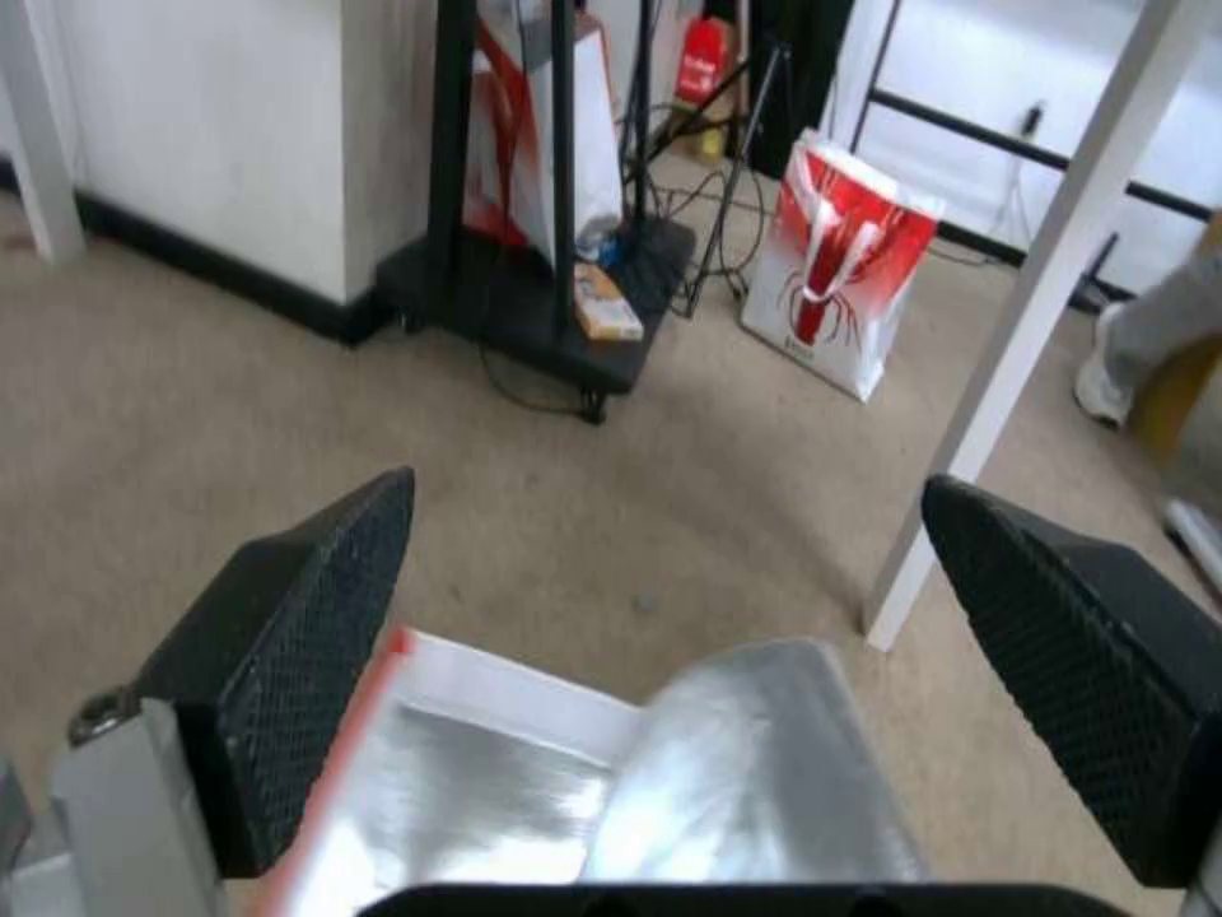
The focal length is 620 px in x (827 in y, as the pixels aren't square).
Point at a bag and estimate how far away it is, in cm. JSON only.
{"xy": [850, 233], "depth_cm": 113.3}
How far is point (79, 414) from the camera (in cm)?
69.5
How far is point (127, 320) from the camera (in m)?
0.828
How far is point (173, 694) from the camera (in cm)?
6.6
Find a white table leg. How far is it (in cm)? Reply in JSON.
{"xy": [1080, 208], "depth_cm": 51.9}
